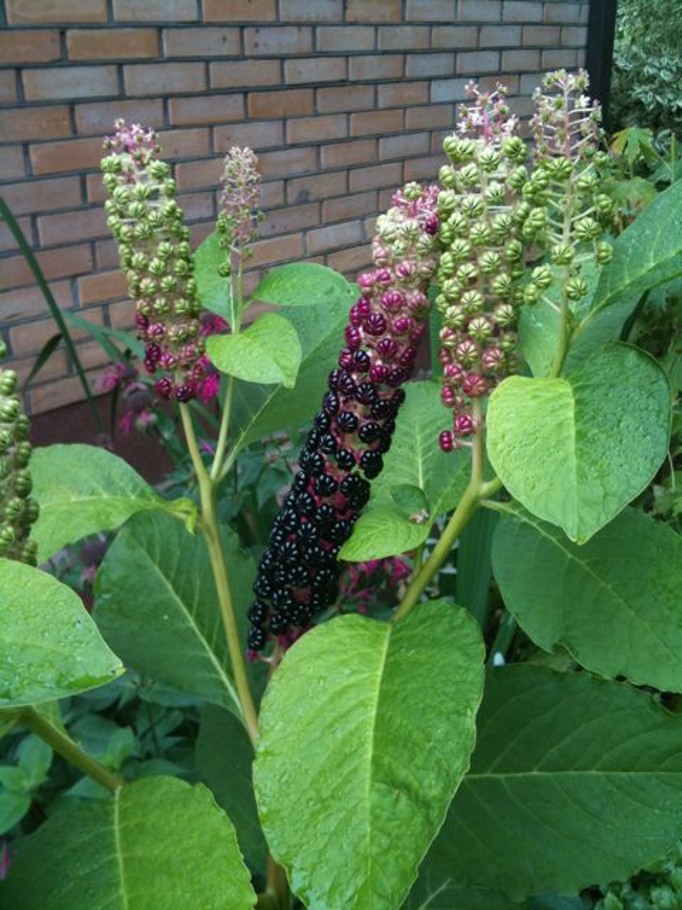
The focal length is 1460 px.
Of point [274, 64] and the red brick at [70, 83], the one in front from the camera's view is the red brick at [70, 83].
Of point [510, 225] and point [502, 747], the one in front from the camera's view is point [510, 225].
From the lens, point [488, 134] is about 1.1 m away.
